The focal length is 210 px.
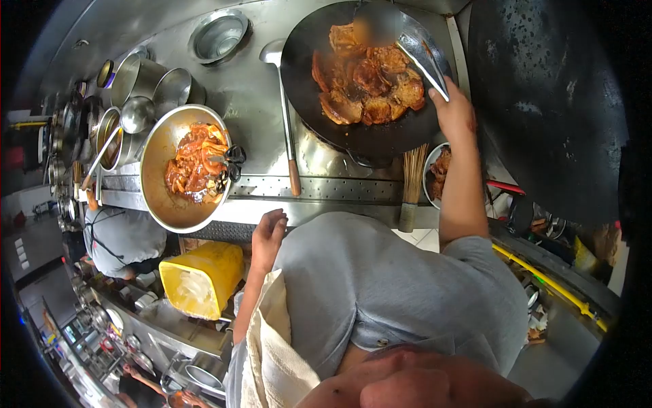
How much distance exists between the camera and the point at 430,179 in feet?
1.93

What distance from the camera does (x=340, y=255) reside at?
0.982 feet

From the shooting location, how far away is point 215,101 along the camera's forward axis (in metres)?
0.60

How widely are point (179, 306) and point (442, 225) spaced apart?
1.42 meters

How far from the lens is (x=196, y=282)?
40.49 inches

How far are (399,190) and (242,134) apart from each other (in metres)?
0.55

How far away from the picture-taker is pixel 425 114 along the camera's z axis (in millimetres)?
515

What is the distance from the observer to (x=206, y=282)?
1073mm

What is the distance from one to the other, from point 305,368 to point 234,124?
0.68 meters

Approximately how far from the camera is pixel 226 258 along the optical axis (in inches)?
47.30

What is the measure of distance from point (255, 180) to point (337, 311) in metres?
0.52

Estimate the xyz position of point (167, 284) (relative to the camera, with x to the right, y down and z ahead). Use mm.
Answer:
(-923, 558, 951)

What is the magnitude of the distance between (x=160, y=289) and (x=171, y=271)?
0.61m

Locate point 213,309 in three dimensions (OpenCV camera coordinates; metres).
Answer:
(-0.598, 0.664, 0.962)

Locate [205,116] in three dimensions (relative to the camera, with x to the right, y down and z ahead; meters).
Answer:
(-0.328, -0.226, 0.519)

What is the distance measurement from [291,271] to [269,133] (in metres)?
0.45

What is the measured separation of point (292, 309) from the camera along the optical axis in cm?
25.4

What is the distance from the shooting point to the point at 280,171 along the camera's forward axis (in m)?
0.64
